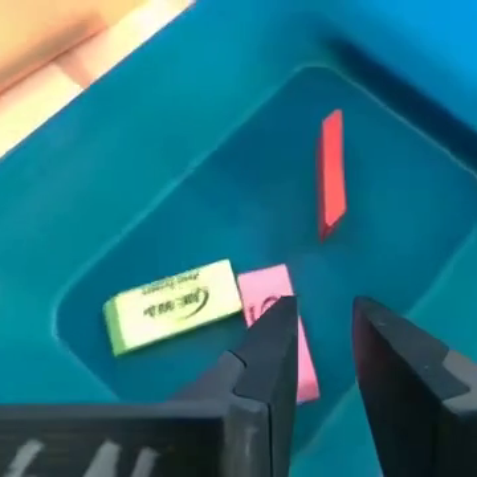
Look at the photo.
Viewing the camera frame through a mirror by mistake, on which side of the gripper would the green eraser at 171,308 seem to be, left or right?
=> right
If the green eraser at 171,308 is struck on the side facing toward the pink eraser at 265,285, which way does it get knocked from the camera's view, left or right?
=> left
